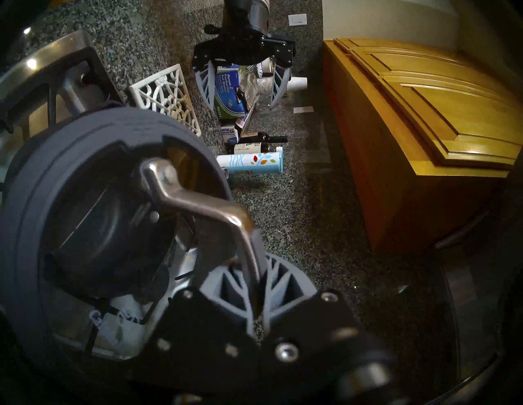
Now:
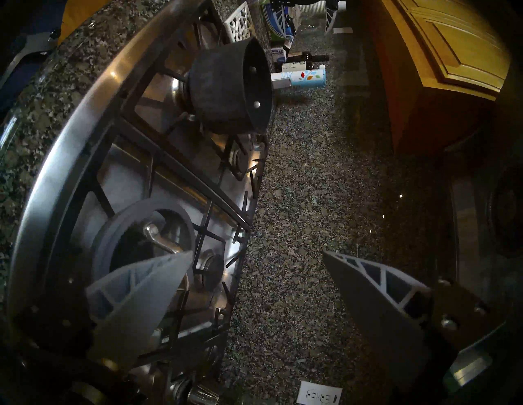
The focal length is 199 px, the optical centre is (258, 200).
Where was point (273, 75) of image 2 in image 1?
[221, 158]
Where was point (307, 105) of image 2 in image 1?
[263, 191]
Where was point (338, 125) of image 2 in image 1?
[299, 217]
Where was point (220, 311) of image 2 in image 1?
out of view
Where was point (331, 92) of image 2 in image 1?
[290, 177]
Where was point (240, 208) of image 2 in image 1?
hidden
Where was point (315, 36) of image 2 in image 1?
[275, 116]
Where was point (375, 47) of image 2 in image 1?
[338, 126]
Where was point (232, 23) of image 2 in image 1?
[146, 89]
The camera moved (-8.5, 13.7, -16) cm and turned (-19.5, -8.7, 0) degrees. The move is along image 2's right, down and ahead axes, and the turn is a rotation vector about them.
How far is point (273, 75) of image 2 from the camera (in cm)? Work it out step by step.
In image 1: (221, 158)
Lens distortion: too large to triangulate
Depth by eye: about 73.5 cm
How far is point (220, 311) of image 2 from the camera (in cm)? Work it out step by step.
In image 1: out of view, so can't triangulate
Depth by eye: about 47.1 cm
